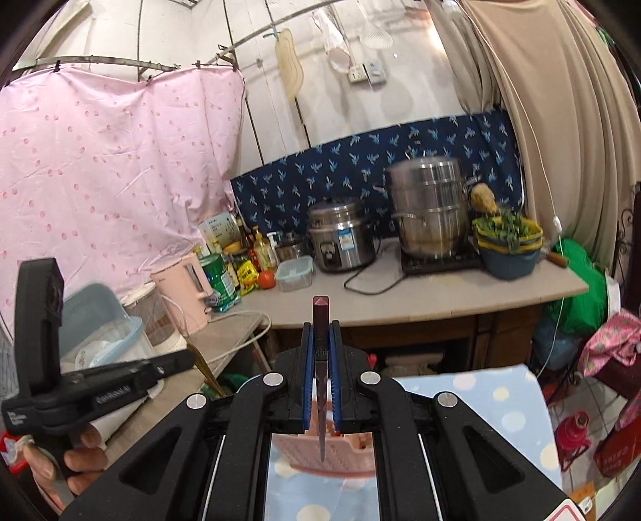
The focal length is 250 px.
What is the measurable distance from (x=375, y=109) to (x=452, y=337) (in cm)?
104.3

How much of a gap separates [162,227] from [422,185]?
3.098 feet

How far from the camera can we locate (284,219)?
1282 millimetres

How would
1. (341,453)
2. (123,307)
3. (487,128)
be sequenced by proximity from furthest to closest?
1. (487,128)
2. (123,307)
3. (341,453)

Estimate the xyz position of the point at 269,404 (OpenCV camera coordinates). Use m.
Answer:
(-0.017, 0.044, 0.072)

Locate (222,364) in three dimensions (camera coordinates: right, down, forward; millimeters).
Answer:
(-255, 242, 568)

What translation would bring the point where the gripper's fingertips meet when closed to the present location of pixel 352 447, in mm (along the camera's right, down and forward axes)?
(36, 181, 116)

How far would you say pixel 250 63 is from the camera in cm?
99.5

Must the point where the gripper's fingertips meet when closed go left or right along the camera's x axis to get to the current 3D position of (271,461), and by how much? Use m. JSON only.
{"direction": "left", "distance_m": 0.094}

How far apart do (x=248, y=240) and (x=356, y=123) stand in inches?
31.01

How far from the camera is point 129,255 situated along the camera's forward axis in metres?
0.679

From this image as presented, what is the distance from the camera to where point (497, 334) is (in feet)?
2.210

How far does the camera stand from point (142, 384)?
114 mm

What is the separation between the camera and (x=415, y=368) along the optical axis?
1.063 metres

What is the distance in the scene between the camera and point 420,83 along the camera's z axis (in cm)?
87.5

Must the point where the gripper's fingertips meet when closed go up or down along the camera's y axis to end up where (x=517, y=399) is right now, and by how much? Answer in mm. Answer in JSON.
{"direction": "down", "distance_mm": 201}

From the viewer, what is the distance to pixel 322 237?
921mm

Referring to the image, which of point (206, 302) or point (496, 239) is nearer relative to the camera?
point (496, 239)

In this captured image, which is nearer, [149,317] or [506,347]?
[149,317]

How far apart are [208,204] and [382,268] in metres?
0.881

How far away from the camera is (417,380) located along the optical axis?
44.5 cm

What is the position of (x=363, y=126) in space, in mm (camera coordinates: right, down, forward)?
(202, -689, 1047)

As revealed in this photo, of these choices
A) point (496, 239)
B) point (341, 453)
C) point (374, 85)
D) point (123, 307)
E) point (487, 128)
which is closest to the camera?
point (341, 453)

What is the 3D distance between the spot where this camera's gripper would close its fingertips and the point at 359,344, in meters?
0.735

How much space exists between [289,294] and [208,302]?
1.058 ft

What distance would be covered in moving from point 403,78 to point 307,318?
3.807 feet

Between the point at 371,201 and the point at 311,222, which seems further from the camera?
the point at 371,201
